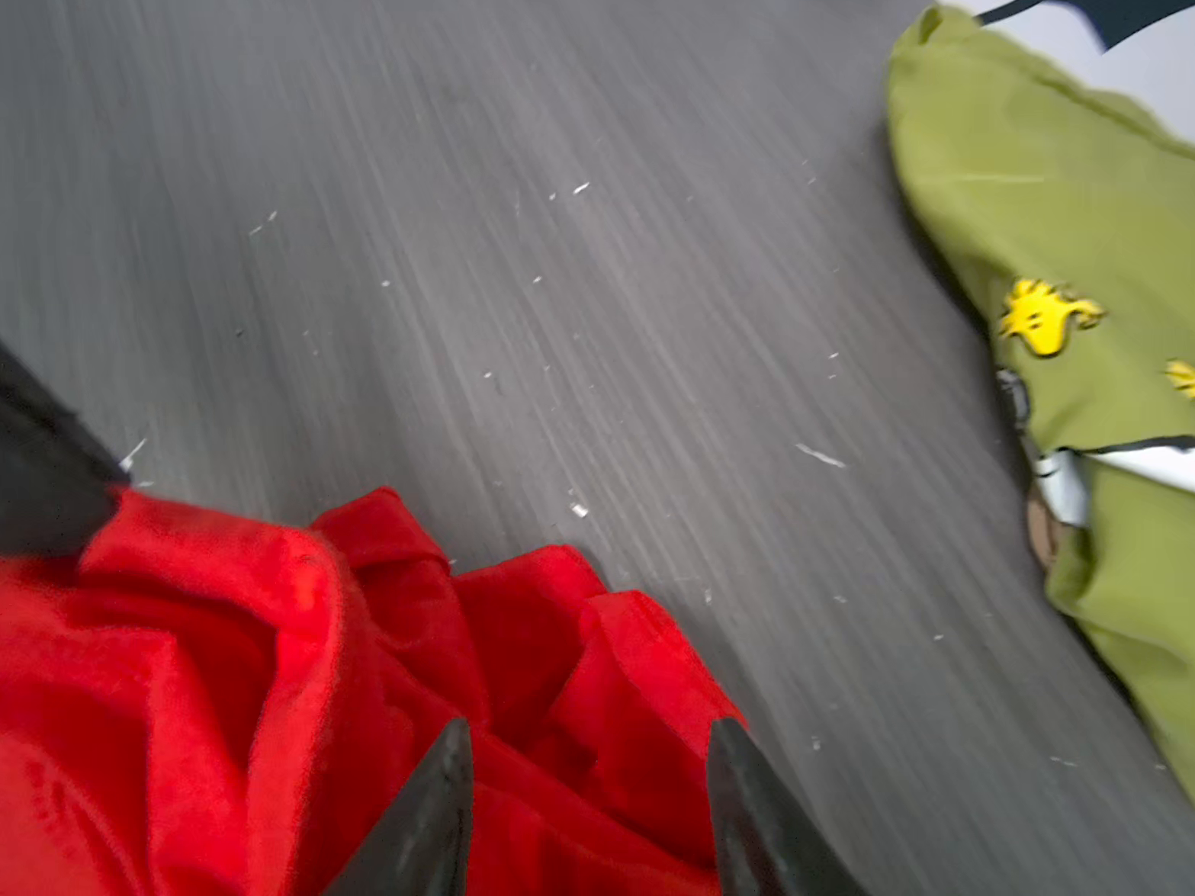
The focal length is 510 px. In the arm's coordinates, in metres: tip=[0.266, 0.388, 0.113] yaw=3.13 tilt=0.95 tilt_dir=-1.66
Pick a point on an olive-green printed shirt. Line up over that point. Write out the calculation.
Olive-green printed shirt: at (1164, 384)
Spot straight below the gripper: (565, 736)
Error right in the image ≈ 0.211 m
Error up in the image ≈ 0.104 m
Image right, in the arm's axes = (cos(yaw), sin(yaw)) = (cos(3.13), sin(3.13)) = (-1.000, 0.012)
Image up, in the arm's axes = (-sin(yaw), cos(yaw)) = (-0.012, -1.000)
Move = error right × image right + error up × image up = 0.211 × (-1.000, 0.012) + 0.104 × (-0.012, -1.000) = (-0.212, -0.101) m
New position = tip + move = (0.266, 0.388) + (-0.212, -0.101) = (0.054, 0.287) m
Length of the move = √((-0.212)² + (-0.101)²) = 0.235 m
Lined up already (within 0.02 m)? 0.235 ≥ 0.02, so no
